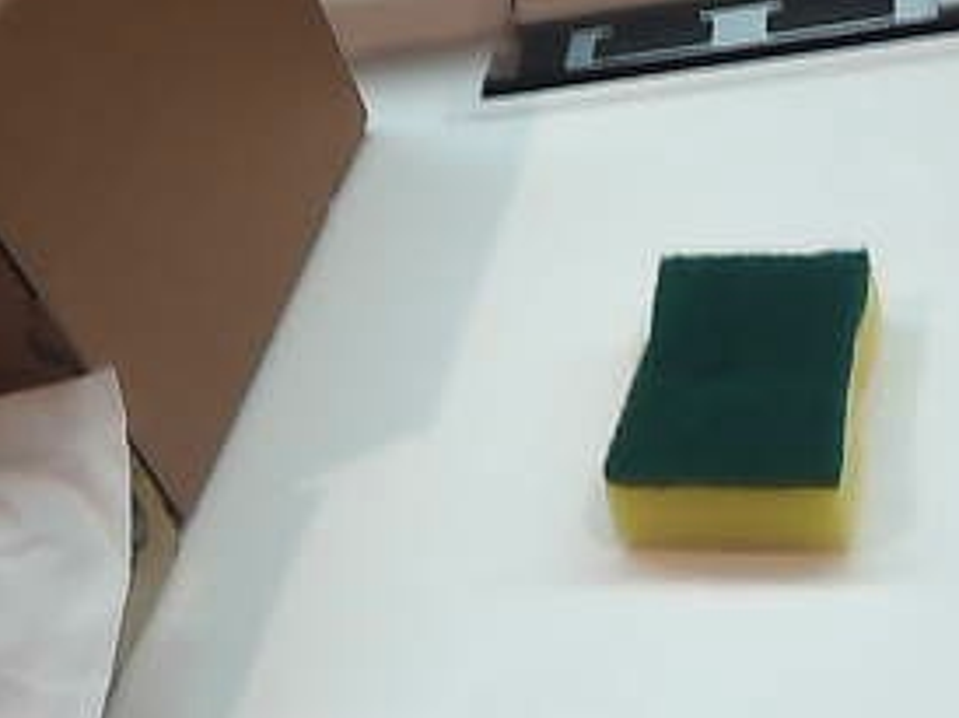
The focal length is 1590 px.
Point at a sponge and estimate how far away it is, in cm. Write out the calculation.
Pixel: (733, 436)
Opposite edges: (630, 393), (854, 401)
Size in pixels = √((854 - 630)² + (401 - 393)²) = 224 px
Actual size ≈ 6.8 cm
Distance from the camera = focal length × actual size / size in pixels = 1590 × 6.8 / 224 = 48.3 cm
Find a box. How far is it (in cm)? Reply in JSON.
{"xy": [43, 145], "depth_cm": 47.7}
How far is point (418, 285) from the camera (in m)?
0.607
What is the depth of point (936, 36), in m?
0.644
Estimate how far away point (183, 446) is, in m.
0.533
